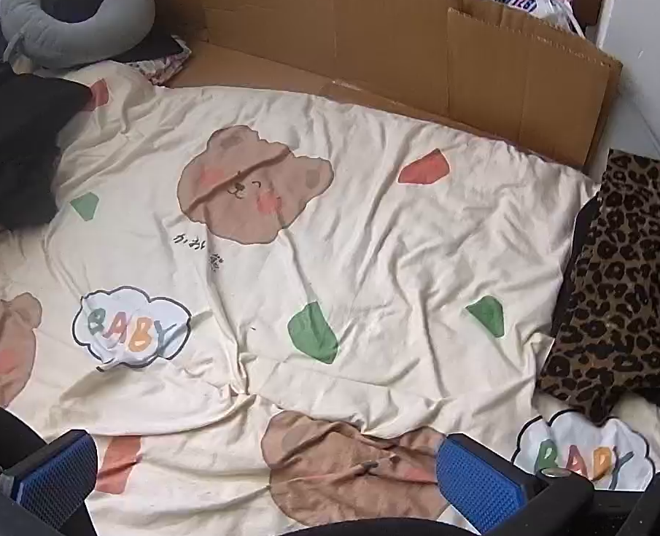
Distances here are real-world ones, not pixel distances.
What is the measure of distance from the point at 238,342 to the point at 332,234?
18.3cm

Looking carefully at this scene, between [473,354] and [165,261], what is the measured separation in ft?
1.292

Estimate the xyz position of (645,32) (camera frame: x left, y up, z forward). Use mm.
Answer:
(-411, 306, 560)

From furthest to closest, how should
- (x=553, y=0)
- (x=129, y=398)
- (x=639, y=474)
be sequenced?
(x=553, y=0), (x=129, y=398), (x=639, y=474)

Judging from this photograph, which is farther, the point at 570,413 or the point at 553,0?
the point at 553,0

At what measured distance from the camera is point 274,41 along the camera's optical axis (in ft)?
2.967

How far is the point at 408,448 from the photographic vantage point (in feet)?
1.688

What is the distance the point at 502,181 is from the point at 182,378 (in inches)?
19.11

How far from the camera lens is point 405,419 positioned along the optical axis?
53.2cm

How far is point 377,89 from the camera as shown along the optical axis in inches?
33.76

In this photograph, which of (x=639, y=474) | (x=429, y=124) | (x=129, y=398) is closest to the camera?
(x=639, y=474)

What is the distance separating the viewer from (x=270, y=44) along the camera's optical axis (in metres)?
0.917

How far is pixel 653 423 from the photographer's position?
50.9 centimetres

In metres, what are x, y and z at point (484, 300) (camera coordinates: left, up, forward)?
(-0.182, -0.036, 0.615)

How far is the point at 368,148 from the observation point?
2.515 feet

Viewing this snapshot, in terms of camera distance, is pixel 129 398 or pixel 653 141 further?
pixel 653 141

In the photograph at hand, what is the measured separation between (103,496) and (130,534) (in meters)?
0.052

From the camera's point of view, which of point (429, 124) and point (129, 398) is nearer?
point (129, 398)

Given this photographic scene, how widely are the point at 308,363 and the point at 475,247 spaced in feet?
0.831

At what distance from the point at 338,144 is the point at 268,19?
0.297m

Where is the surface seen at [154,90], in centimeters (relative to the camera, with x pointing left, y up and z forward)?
(29.8, 31.4, 87.0)

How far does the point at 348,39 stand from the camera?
0.810 meters

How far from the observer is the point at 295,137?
78.3cm
